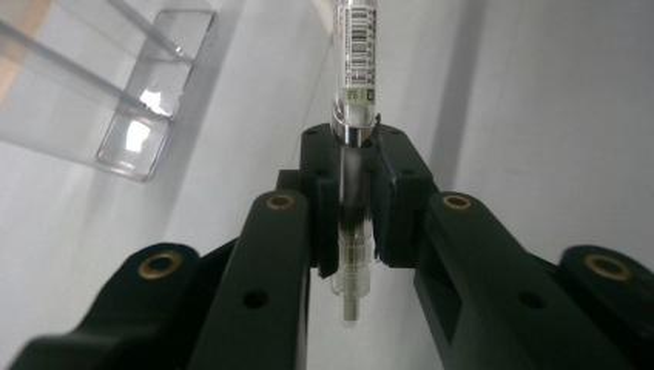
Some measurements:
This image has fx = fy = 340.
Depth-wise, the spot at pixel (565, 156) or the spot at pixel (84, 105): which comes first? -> the spot at pixel (565, 156)
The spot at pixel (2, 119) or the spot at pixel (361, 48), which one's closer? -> the spot at pixel (361, 48)
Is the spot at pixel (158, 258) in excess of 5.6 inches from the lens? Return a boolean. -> false
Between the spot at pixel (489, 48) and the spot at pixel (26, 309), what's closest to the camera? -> the spot at pixel (489, 48)
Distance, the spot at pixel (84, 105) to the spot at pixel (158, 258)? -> 9.0 inches
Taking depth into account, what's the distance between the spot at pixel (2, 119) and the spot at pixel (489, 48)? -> 11.3 inches
